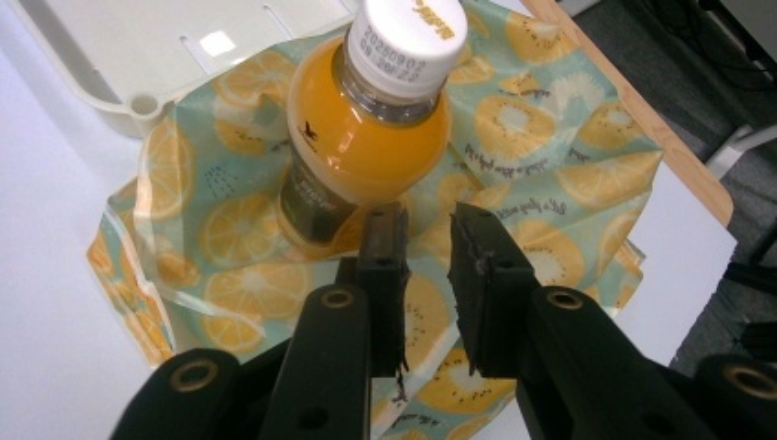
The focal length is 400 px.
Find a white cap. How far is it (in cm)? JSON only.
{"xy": [409, 32], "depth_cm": 10.1}
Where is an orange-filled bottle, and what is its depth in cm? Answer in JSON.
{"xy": [367, 101], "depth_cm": 11.8}
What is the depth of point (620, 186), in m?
0.197
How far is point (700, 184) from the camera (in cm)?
39.4
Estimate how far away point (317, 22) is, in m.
0.293
